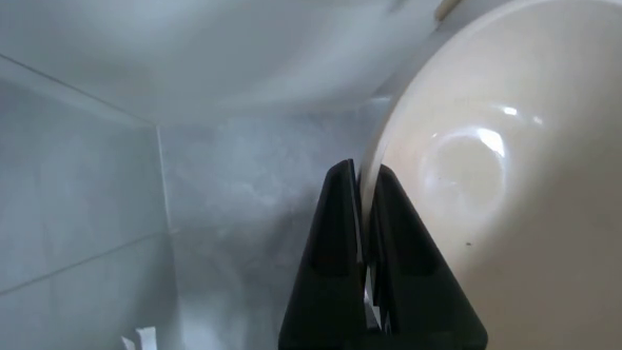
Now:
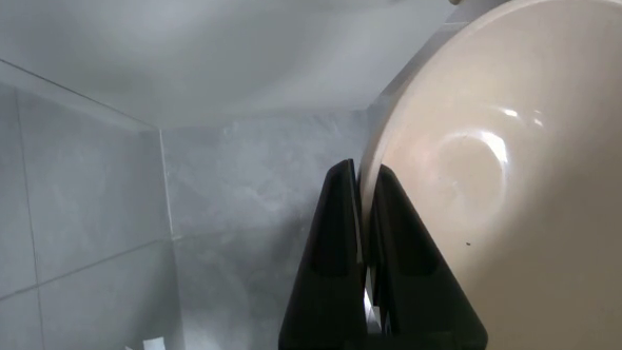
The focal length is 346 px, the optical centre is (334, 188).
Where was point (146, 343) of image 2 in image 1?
[142, 333]
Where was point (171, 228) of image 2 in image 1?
[168, 221]
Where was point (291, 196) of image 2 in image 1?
[286, 191]
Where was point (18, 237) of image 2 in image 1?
[21, 233]
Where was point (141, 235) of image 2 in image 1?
[139, 229]
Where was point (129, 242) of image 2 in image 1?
[127, 236]
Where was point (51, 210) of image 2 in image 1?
[52, 207]
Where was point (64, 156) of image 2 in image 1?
[64, 154]
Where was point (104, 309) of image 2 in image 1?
[104, 300]
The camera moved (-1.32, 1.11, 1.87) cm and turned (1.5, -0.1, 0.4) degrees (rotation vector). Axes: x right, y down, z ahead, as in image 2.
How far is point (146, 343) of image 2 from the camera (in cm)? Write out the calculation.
In image 1: (142, 333)
Lens distortion: small
Without the rotation = (142, 333) rotated by (-1.5, 0.1, -0.4) degrees = (142, 345)
Shift in x = 142 - 146 = -4 px, too small to triangulate
Estimated depth ≈ 61.6 cm
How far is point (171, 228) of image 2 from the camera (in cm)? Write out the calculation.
In image 1: (168, 221)
Lens distortion: small
Without the rotation = (168, 221) rotated by (-1.5, 0.1, -0.4) degrees = (169, 231)
Shift in y = 231 - 228 = 3 px, too small to triangulate
Estimated depth ≈ 75.0 cm
